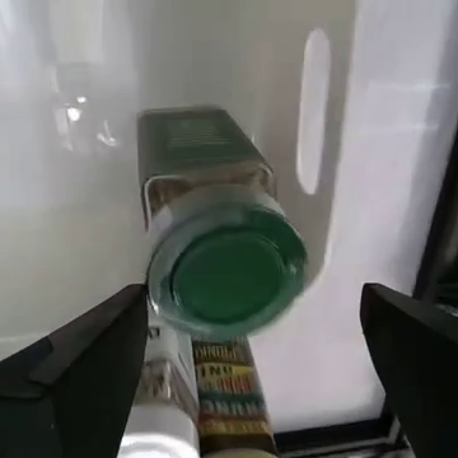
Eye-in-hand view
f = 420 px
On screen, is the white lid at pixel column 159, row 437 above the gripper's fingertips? No.
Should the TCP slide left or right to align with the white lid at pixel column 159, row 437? Left, that's it.
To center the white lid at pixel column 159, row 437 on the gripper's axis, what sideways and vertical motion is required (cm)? Move 3.2 cm left and 6.5 cm down.
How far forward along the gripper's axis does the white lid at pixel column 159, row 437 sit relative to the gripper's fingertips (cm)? The white lid at pixel column 159, row 437: 1.6 cm.
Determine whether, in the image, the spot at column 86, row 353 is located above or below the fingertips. In the image, the spot at column 86, row 353 is below the fingertips.
